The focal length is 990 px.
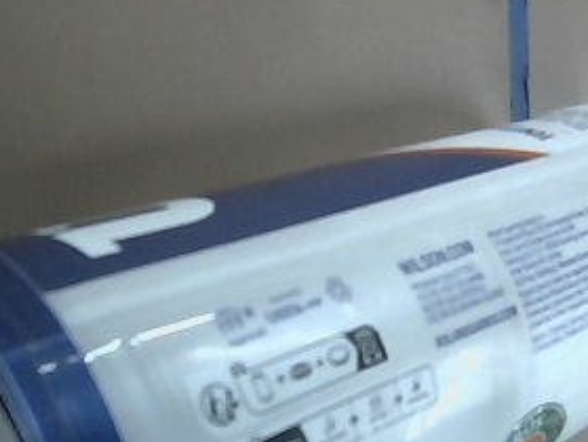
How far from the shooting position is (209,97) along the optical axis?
21.7 cm

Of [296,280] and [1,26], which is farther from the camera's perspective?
[1,26]

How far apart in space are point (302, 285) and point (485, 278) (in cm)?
4.0

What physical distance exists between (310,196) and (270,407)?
47 millimetres

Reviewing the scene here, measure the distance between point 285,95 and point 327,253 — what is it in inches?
3.26

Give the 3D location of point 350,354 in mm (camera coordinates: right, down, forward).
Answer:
(9, 20, 148)

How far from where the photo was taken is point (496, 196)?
190 mm

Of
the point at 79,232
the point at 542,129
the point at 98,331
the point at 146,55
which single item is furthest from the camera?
the point at 542,129

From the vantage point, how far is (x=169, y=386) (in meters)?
0.127

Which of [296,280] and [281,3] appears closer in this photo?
[296,280]

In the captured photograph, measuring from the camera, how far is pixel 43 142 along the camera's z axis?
0.190 m

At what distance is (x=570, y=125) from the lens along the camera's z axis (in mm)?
232

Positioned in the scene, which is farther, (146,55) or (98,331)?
(146,55)

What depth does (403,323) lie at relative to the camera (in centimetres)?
15.7

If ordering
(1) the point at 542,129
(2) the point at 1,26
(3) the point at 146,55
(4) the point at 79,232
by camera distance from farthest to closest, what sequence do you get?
(1) the point at 542,129
(3) the point at 146,55
(2) the point at 1,26
(4) the point at 79,232

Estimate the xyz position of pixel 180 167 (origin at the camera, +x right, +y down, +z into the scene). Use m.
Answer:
(-0.024, -0.011, 0.213)

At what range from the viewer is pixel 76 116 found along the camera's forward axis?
194 mm

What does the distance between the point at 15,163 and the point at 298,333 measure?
73 millimetres

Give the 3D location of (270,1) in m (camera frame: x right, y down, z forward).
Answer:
(-0.005, -0.050, 0.226)

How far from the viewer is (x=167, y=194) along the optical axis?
0.211 meters

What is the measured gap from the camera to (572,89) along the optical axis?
12.44 inches

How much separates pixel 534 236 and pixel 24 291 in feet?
0.326

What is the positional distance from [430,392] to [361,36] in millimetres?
116
